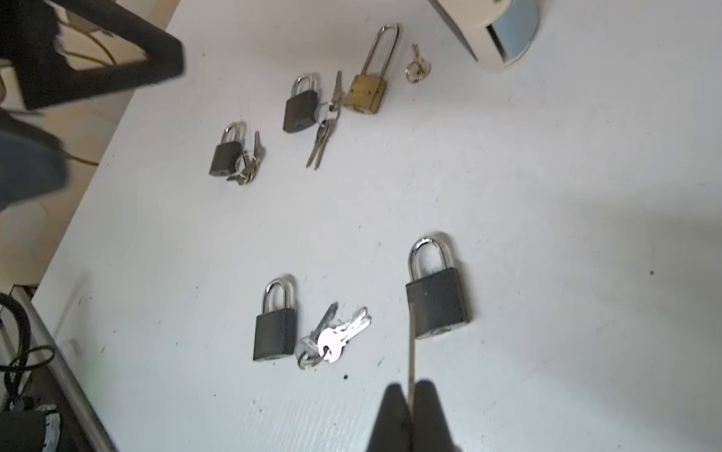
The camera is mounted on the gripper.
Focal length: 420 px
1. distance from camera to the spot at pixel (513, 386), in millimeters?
Roughly 206 mm.
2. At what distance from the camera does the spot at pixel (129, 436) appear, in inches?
Maybe 15.8 in.
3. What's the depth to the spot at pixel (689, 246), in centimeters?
Somewhere near 17.0 cm.
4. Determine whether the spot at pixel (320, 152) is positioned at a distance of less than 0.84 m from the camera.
yes
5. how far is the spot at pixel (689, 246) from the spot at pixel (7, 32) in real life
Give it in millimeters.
About 304 mm apart.
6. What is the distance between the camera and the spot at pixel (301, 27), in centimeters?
I'd say 41.1 cm.
